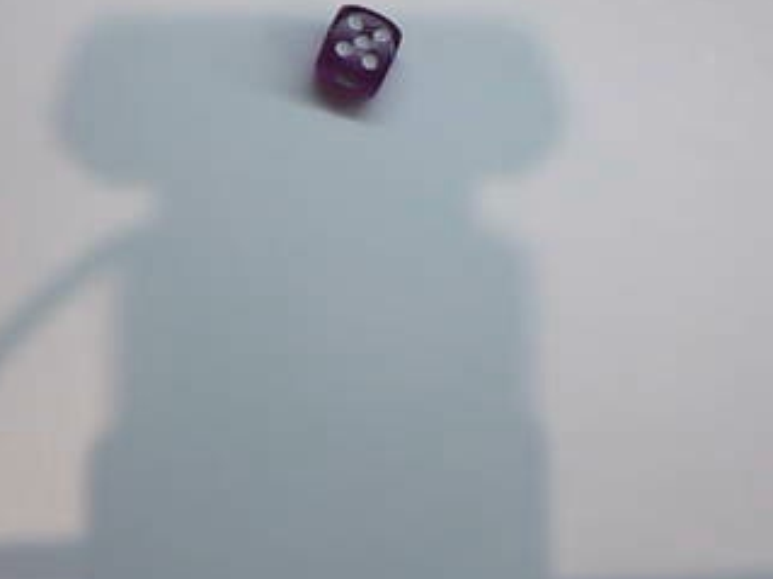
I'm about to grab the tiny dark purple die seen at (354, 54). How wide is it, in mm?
12 millimetres
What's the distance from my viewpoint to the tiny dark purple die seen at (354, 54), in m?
Estimated at 0.19 metres.
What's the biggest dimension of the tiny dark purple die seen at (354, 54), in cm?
Around 2 centimetres long.
